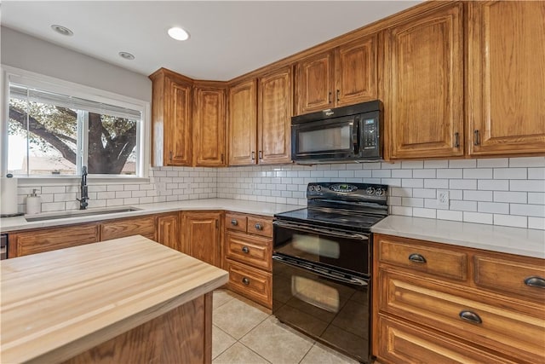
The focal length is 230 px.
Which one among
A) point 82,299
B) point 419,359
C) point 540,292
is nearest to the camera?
point 82,299

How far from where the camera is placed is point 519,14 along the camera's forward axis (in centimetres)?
136

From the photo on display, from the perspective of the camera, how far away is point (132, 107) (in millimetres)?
2670

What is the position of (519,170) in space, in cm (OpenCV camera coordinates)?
(167, -8, 158)

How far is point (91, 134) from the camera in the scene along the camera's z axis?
2424 mm

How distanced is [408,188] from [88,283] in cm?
215

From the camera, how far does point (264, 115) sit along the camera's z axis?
2.57 metres

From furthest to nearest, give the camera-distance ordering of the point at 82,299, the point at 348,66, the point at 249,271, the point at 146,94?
the point at 146,94 → the point at 249,271 → the point at 348,66 → the point at 82,299

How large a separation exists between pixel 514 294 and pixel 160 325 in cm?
162

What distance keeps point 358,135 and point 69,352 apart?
188 centimetres

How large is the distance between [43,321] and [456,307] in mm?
1779

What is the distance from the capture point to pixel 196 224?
2.54 meters

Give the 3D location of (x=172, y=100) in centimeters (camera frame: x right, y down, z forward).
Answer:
(-115, -94, 270)

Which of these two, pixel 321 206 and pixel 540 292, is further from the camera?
pixel 321 206

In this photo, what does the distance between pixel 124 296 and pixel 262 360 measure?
1.41m

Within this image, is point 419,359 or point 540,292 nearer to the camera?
point 540,292

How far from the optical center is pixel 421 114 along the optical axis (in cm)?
167

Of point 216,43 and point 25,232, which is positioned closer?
point 25,232

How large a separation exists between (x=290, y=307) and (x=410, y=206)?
4.30 feet

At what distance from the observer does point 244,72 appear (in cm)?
270

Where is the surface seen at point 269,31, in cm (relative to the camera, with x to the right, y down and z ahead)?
(-2, -124, 192)

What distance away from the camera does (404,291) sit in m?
1.48

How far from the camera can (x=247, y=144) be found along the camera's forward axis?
8.95 feet
